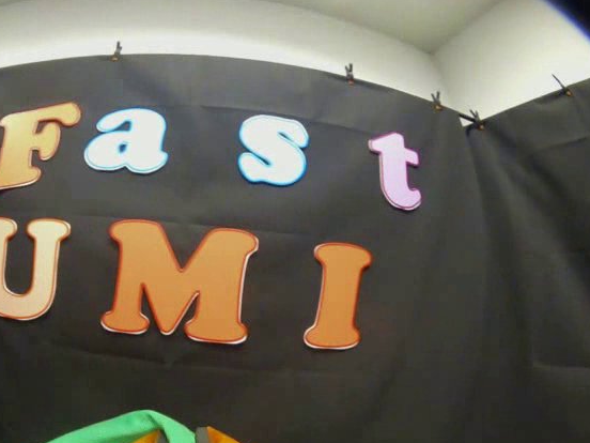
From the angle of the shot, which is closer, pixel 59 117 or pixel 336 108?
pixel 59 117

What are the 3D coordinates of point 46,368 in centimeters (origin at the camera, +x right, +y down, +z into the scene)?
(-66.8, 45.2, 69.7)

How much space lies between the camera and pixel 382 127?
1.193 metres

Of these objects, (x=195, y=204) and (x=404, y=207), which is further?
(x=404, y=207)

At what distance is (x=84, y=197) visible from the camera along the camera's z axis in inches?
33.73

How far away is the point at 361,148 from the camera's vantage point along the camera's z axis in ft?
3.718

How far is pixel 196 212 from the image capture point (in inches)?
36.59

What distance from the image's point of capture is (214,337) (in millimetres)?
845

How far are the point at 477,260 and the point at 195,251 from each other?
3.148 feet

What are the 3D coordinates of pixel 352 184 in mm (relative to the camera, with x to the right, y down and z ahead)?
(181, -134, 1078)

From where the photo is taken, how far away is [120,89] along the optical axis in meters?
0.998

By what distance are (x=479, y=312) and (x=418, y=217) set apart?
0.429m

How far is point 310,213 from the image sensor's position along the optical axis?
101.2cm

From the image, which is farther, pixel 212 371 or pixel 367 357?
pixel 367 357

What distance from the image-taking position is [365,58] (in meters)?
1.368

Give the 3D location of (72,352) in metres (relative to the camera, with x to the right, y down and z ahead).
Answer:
(-0.586, 0.394, 0.732)

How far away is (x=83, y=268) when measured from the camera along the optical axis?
800mm

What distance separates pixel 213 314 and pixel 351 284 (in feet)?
1.318

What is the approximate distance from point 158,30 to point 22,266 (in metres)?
1.193

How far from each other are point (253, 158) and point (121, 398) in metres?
0.871

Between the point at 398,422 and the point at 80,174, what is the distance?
1.306 m
